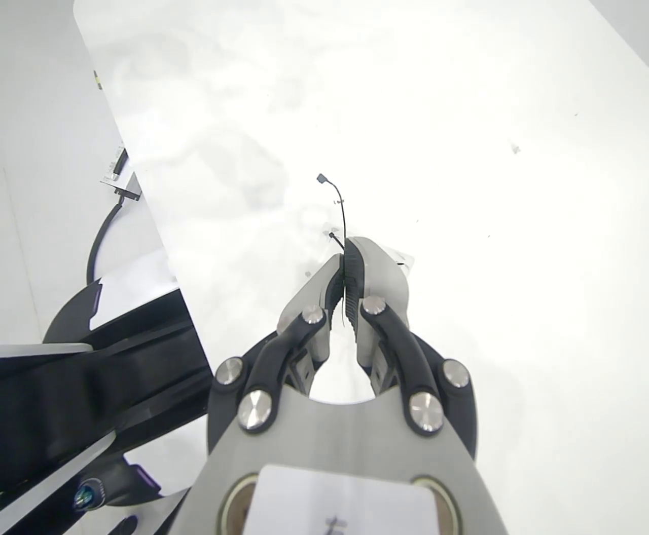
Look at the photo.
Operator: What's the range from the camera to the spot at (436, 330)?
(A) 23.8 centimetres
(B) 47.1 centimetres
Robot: (A)
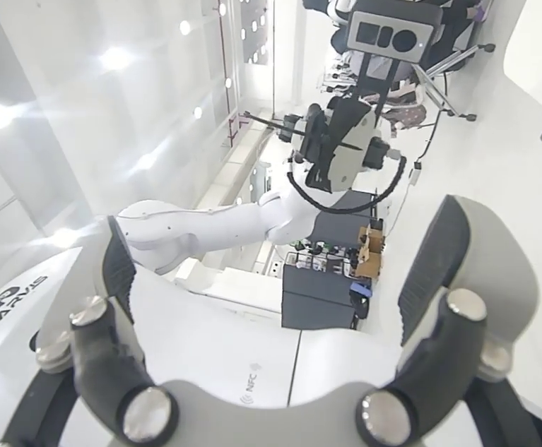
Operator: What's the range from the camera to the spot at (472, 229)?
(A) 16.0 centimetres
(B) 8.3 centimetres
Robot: (B)
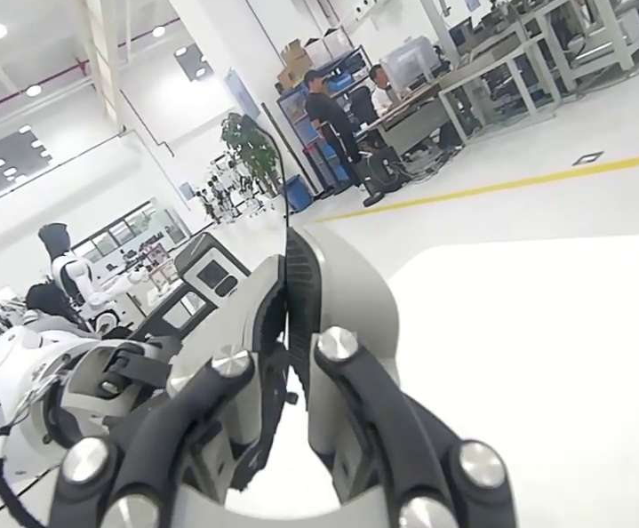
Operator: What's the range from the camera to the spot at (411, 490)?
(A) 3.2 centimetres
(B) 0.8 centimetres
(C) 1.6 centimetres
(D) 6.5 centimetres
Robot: (D)
